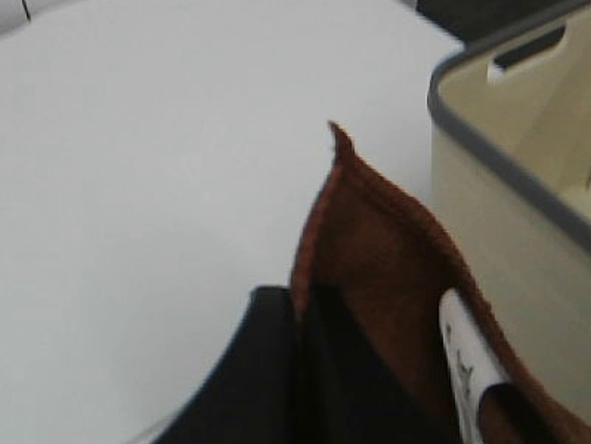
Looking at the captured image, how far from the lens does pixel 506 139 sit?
2.007 feet

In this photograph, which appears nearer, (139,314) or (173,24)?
(139,314)

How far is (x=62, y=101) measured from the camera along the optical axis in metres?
0.845

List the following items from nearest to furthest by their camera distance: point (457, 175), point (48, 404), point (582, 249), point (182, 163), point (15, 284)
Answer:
point (582, 249) → point (457, 175) → point (48, 404) → point (15, 284) → point (182, 163)

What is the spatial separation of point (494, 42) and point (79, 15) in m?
0.632

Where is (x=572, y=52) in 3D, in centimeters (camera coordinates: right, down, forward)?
(22.8, -14.0, 59.4)

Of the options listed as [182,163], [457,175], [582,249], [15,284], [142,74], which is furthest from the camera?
[142,74]

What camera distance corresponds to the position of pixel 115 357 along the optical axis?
62.0 cm

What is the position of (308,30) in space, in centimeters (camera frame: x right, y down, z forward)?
(1.6, -24.9, 93.0)

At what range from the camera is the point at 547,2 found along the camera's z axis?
2.296m

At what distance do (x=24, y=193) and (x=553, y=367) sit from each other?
525 millimetres

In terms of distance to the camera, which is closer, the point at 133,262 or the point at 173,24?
the point at 133,262

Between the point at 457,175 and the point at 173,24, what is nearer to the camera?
the point at 457,175

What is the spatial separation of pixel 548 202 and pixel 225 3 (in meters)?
0.663

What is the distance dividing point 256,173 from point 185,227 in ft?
0.317

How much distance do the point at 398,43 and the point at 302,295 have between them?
83.4cm

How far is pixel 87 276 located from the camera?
0.676 metres

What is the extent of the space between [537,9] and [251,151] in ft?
5.925

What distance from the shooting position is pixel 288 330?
102 millimetres

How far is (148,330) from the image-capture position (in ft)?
2.082

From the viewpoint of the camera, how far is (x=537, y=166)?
2.166ft

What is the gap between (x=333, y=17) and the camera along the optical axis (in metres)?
0.948

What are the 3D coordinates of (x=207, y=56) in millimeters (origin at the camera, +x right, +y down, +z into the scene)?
(-110, -206, 896)
